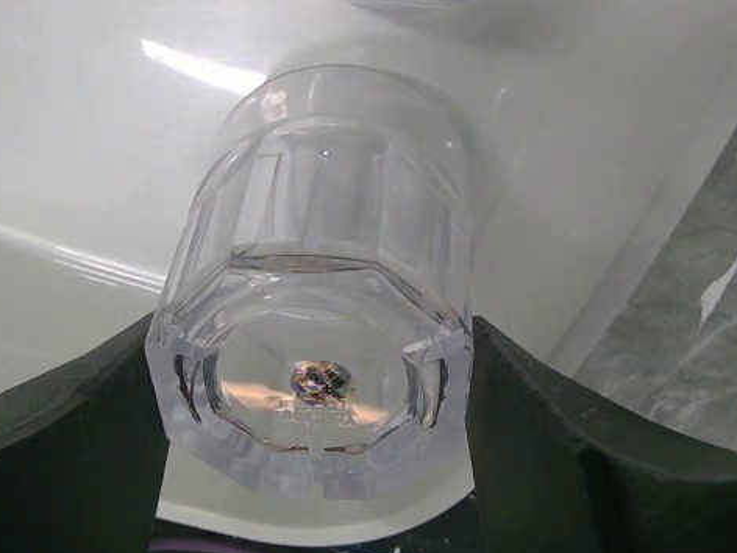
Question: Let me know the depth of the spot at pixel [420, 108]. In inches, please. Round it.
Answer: 8 inches.

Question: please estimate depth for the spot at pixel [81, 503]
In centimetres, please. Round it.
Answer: 9 centimetres.

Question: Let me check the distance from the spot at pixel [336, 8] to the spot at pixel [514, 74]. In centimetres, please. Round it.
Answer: 6 centimetres.

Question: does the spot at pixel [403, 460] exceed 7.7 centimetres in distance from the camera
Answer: Yes.

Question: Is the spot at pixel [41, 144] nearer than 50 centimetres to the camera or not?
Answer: Yes.

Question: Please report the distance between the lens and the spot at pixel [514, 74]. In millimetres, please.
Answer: 190 millimetres.

